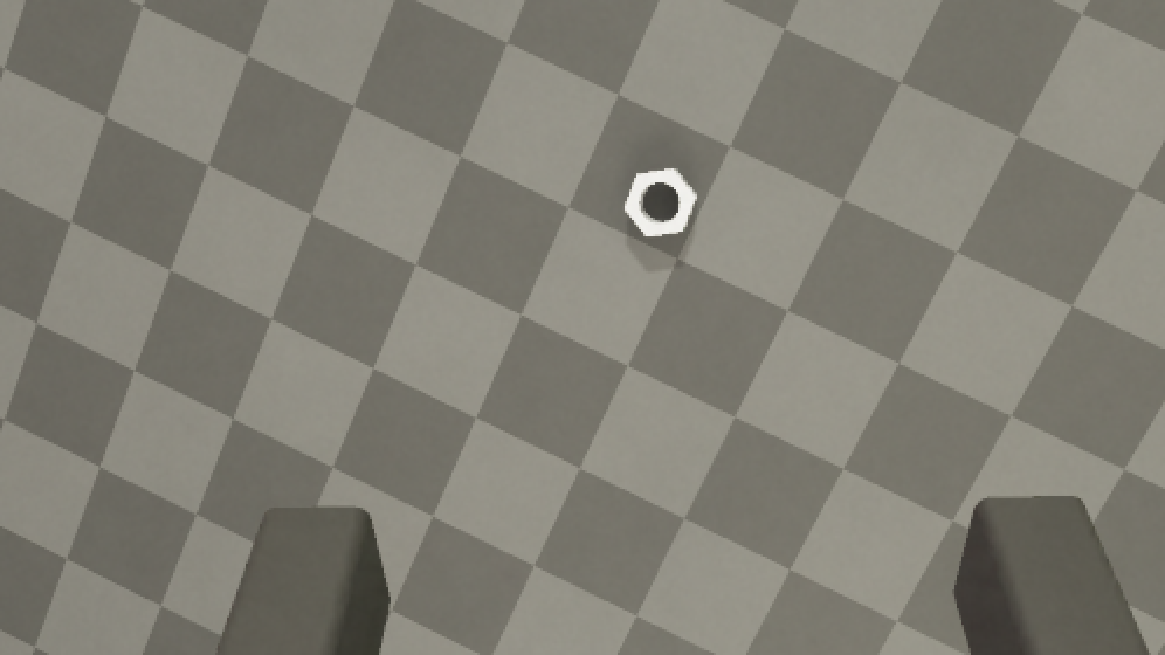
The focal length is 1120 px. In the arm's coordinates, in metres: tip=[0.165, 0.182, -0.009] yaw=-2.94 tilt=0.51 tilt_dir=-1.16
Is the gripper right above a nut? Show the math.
Nut: pixel (644, 216)
Where the gripper would land: (702, 430)
Error right in the image ≈ -0.008 m
Error up in the image ≈ 0.035 m
Image right, in the arm's axes = (cos(yaw), sin(yaw)) = (cos(-2.94), sin(-2.94)) = (-0.980, -0.200)
Image up, in the arm's axes = (-sin(yaw), cos(yaw)) = (0.200, -0.980)
Move = error right × image right + error up × image up = -0.008 × (-0.980, -0.200) + 0.035 × (0.200, -0.980) = (0.015, -0.033) m
Target = tip + move = (0.165, 0.182) + (0.015, -0.033) = (0.180, 0.149) m
Length of the move = √(0.015² + (-0.033)²) = 0.036 m
Lined up (within 0.02 m)? 0.036 ≥ 0.02, so no
